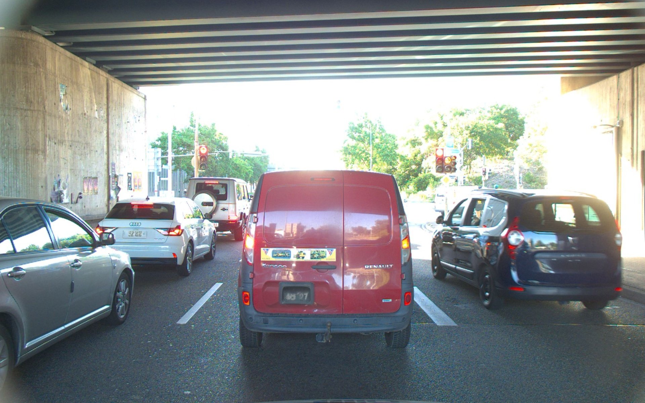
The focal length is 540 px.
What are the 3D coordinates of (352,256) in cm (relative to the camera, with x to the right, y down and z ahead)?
(23, 52, 505)

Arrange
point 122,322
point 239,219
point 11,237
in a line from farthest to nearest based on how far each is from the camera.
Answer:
point 239,219 → point 122,322 → point 11,237

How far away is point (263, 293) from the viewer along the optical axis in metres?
5.03

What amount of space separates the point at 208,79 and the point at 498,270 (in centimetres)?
1381

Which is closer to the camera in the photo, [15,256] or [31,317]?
[31,317]

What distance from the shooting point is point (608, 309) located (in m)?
7.25

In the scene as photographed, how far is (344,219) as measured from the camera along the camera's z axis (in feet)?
16.7

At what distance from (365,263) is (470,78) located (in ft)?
48.8

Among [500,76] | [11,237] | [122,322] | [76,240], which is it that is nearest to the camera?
[11,237]

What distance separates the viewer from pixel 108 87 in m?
16.4

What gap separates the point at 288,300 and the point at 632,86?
13.6m

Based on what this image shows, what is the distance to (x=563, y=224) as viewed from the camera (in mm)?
6649

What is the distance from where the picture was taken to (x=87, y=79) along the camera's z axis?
14.9m

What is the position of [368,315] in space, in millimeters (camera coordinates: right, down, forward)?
(375, 1038, 5017)

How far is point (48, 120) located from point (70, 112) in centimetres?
117

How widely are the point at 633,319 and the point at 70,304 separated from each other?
261 inches

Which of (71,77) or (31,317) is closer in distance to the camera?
(31,317)

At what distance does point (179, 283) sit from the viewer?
940 cm

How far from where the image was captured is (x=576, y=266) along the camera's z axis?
6.58 metres

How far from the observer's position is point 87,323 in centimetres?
525

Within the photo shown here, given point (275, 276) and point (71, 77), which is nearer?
point (275, 276)

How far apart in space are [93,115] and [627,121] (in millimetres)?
14877

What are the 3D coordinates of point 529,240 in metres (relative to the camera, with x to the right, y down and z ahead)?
(2.50, 0.49, 6.70)
